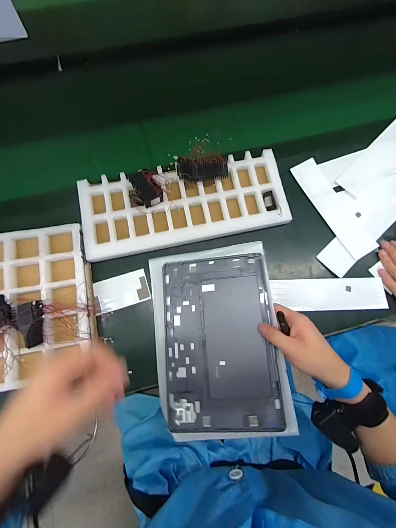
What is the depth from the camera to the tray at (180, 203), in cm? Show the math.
Opposite edges: (81, 222), (282, 184)
Actual size across the line of sight ≈ 38.6 cm
Size in pixels = √((282 − 81)² + (222 − 184)²) = 205 px
Focal length ≈ 250 px
Distance = focal length × actual size / size in pixels = 250 × 38.6 / 205 = 47.1 cm
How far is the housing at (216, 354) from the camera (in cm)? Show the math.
Opposite edges: (217, 258), (227, 432)
Actual size across the line of sight ≈ 27.1 cm
Size in pixels = √((227 − 217)² + (432 − 258)²) = 174 px
Distance = focal length × actual size / size in pixels = 250 × 27.1 / 174 = 38.9 cm
